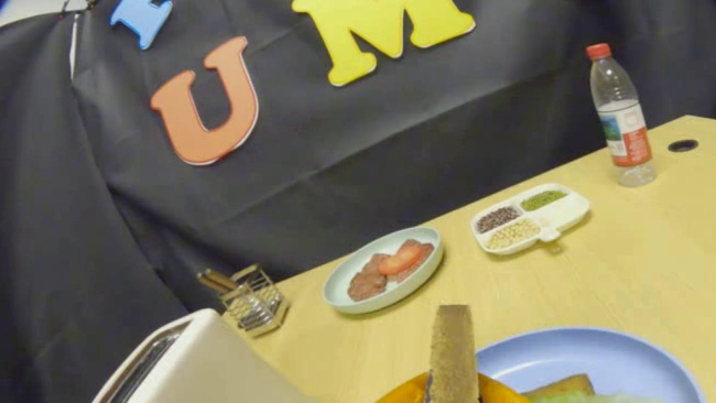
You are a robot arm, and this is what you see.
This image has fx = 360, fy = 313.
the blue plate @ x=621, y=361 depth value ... 15.8 centimeters.
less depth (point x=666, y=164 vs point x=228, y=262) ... Point x=666, y=164.
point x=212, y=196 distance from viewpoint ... 88.1 centimeters.
